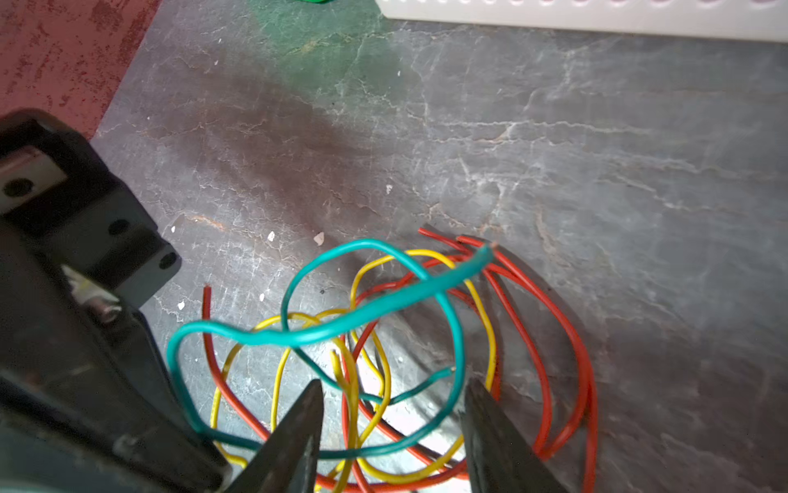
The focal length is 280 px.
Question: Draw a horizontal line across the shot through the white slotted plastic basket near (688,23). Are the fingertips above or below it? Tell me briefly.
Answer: The fingertips appear below the white slotted plastic basket near (688,23) in the shot.

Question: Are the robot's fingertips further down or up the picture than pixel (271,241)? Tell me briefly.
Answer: In the picture, the robot's fingertips appear further down.

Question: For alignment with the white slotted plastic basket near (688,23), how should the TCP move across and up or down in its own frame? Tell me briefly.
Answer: That's 0.125 m right and 0.113 m up.

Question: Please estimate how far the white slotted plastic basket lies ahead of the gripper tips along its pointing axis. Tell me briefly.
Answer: About 0.081 m along the axis.

